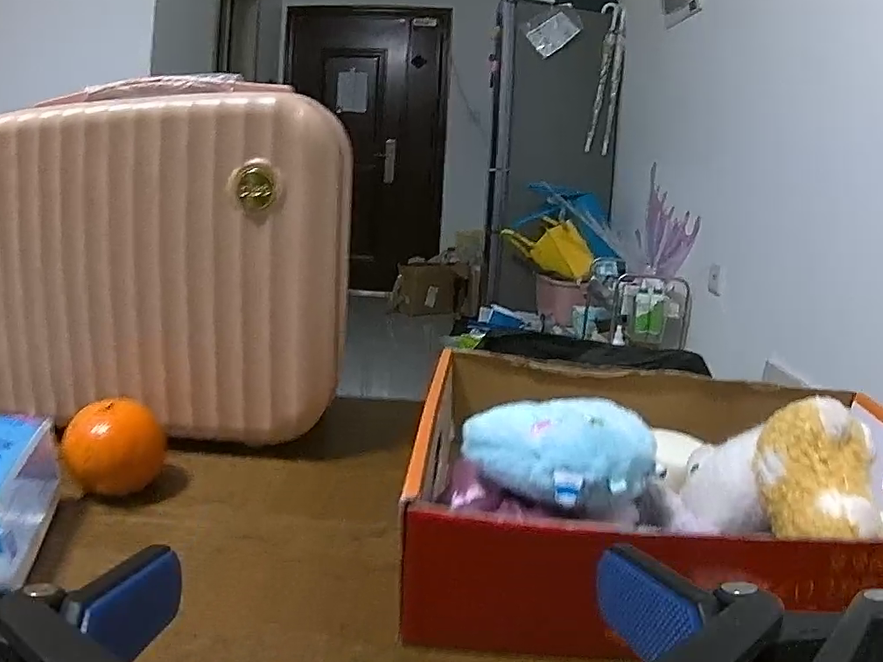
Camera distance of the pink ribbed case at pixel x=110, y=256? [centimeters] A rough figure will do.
roughly 39 cm
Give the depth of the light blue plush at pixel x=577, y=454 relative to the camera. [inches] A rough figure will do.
roughly 10 in
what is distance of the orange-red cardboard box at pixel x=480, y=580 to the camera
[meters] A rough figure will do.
roughly 0.25 m
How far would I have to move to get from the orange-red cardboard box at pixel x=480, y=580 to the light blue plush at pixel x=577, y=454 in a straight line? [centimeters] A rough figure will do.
roughly 6 cm
